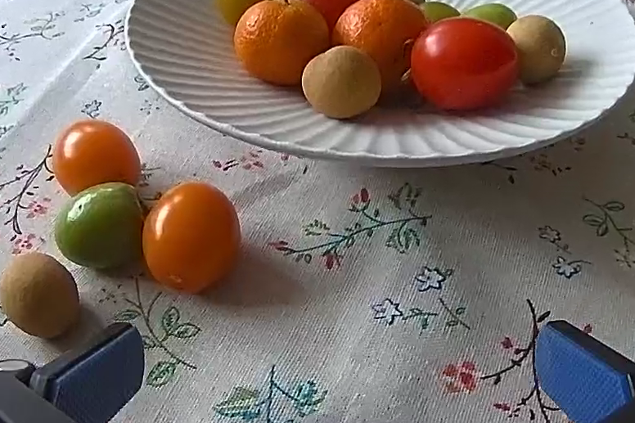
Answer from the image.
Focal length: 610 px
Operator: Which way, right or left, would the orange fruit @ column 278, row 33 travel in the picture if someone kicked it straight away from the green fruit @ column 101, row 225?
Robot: right
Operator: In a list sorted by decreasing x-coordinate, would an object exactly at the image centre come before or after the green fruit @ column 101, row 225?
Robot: before
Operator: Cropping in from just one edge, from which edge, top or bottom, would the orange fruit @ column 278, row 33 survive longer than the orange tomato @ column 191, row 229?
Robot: bottom
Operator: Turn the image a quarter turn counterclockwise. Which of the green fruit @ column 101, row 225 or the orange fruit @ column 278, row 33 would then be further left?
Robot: the orange fruit
